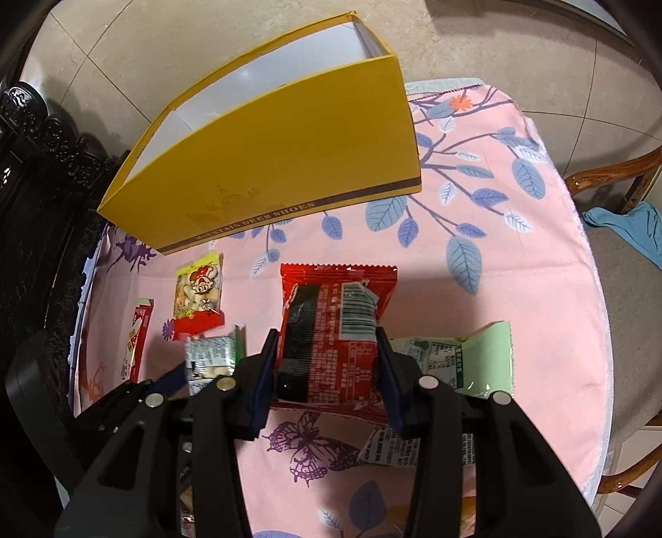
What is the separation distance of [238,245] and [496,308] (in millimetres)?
230

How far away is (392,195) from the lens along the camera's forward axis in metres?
0.199

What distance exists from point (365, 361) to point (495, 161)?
207 mm

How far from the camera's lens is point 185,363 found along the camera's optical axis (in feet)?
0.594

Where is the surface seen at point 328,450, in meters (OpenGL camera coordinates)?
(0.000, -0.120, -0.139)

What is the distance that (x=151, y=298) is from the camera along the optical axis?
27.1 cm

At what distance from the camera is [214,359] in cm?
17.6

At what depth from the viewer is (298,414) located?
0.514 ft

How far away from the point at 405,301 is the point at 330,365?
0.084 metres

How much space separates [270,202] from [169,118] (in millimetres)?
291

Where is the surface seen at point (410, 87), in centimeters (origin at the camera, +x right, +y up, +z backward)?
(11.0, 24.8, -26.5)

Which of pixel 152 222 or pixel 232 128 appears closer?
pixel 232 128

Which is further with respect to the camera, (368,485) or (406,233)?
(406,233)

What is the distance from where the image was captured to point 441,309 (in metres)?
0.153

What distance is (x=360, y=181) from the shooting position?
0.185 m

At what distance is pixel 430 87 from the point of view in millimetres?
252

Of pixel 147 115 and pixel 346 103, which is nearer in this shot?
pixel 346 103

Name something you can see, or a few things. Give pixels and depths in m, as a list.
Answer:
- red packet (331,331): 0.108 m
